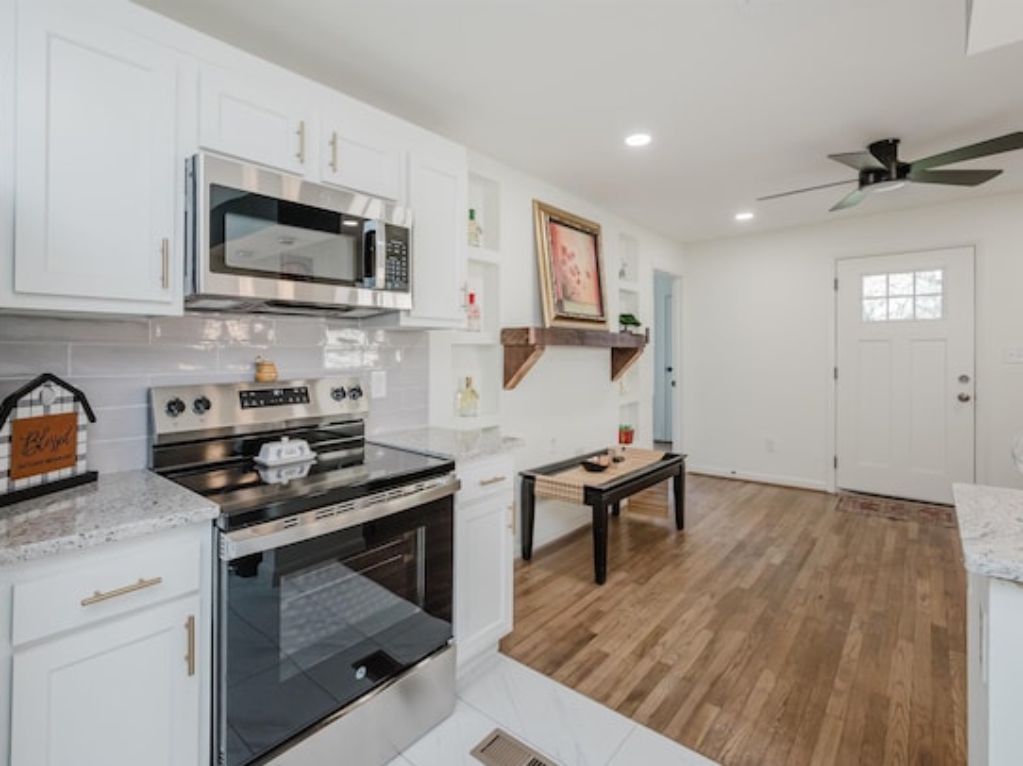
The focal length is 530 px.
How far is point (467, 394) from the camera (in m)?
2.993
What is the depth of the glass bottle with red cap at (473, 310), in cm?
301.0
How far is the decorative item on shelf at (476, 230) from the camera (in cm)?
306.0
